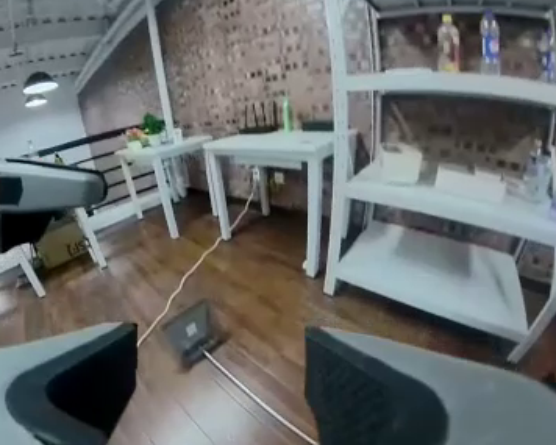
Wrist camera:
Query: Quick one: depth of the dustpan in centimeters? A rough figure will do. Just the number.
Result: 94
